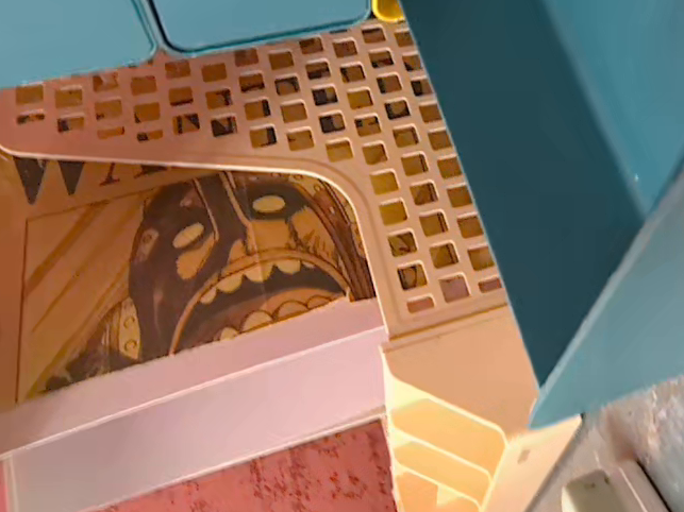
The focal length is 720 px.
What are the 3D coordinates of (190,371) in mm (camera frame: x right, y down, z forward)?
(-73, 56, 405)

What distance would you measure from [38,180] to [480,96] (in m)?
0.330

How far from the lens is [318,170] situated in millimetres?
447

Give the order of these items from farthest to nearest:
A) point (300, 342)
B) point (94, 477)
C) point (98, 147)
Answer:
point (98, 147) → point (94, 477) → point (300, 342)

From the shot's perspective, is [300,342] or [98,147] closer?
[300,342]

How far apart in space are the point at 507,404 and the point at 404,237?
11.2 centimetres

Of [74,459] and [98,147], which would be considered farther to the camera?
[98,147]

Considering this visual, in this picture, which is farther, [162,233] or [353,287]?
[162,233]

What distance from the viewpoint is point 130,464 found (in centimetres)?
43.4

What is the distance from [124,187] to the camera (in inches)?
19.08

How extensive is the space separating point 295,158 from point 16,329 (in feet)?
0.559

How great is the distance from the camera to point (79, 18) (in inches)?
9.94

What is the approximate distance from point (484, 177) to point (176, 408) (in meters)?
0.230

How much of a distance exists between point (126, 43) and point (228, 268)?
190mm

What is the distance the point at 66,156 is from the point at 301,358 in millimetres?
184

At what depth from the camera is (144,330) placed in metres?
0.426

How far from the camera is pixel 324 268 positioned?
0.426 m

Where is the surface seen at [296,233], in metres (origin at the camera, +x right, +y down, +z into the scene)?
(-0.023, -0.013, 0.445)

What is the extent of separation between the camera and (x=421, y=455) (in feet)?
1.690

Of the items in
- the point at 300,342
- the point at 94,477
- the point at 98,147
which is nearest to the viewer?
the point at 300,342

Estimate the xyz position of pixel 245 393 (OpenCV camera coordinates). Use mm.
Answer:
(-47, 69, 411)

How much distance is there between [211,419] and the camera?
0.420 metres

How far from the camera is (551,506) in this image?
482mm
